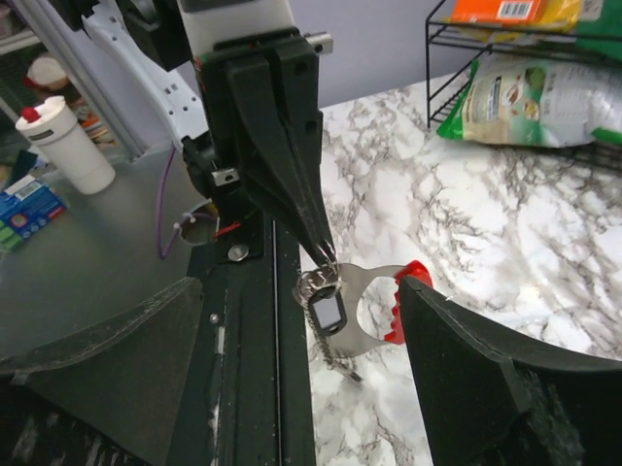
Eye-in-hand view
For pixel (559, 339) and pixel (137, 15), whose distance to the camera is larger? pixel (559, 339)
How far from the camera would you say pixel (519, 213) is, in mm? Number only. 473
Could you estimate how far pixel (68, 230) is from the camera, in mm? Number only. 684
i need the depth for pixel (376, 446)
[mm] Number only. 342
